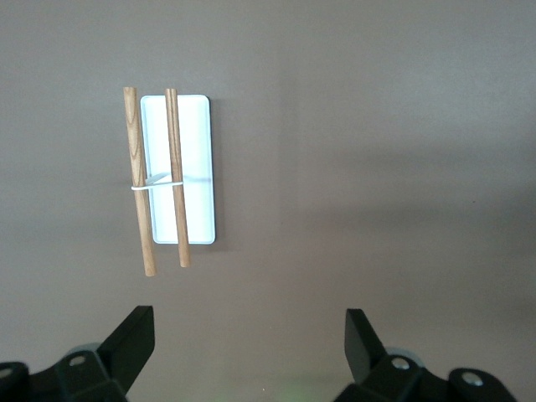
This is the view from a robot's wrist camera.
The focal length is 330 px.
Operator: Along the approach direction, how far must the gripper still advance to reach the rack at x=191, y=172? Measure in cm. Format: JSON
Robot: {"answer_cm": 36.5}
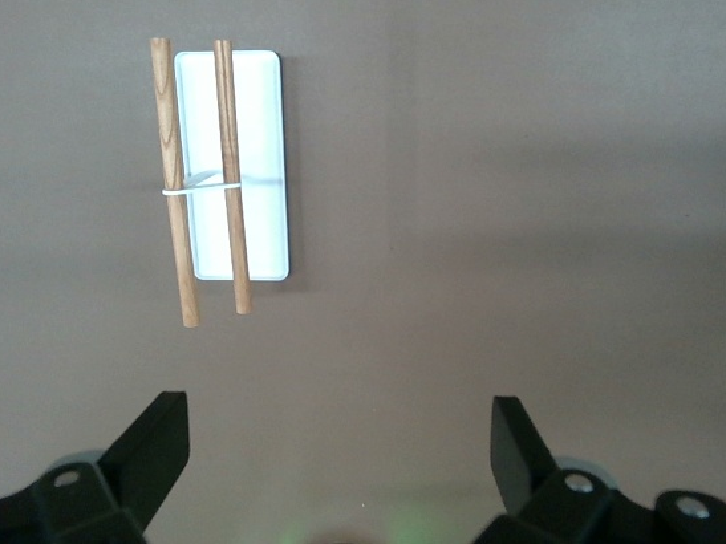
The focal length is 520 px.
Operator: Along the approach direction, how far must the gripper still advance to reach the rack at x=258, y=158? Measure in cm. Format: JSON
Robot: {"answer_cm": 38.0}
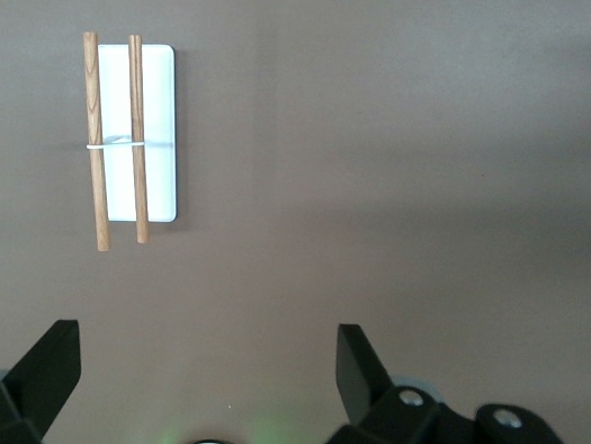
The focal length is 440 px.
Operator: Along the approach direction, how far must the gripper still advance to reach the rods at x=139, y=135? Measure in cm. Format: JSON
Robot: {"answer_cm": 34.3}
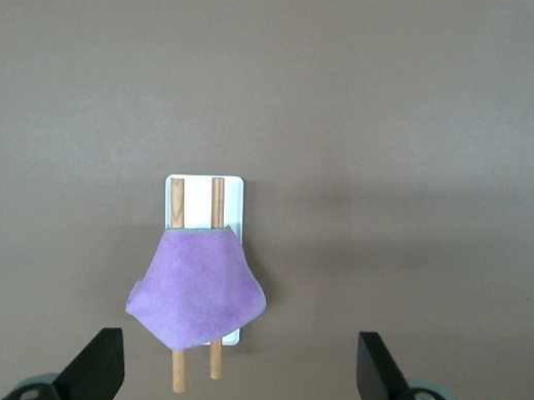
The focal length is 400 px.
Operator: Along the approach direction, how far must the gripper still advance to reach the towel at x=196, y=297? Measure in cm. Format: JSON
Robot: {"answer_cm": 26.6}
